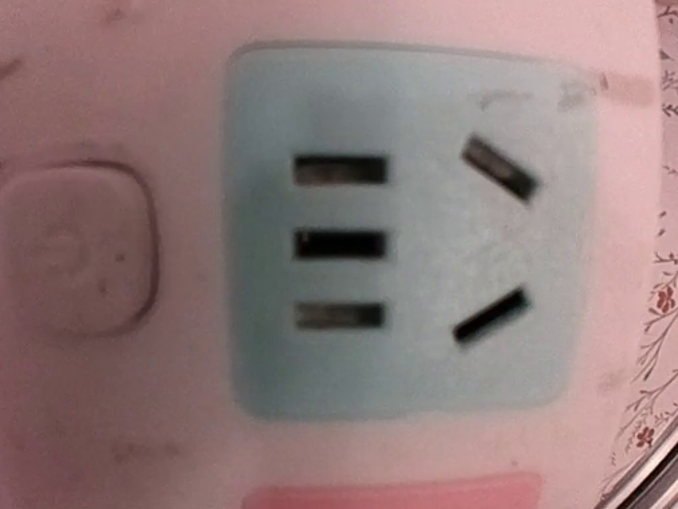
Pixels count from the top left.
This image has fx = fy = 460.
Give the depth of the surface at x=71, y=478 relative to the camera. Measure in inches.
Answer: Maybe 1.9 inches.
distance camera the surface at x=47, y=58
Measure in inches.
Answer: 1.6 inches from the camera.
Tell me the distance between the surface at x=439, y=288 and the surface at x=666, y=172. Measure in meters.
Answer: 0.295 meters
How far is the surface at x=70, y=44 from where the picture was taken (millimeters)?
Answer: About 41 millimeters from the camera.
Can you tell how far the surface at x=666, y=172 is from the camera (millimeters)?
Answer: I'd estimate 250 millimeters.
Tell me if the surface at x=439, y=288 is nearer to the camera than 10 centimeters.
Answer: yep
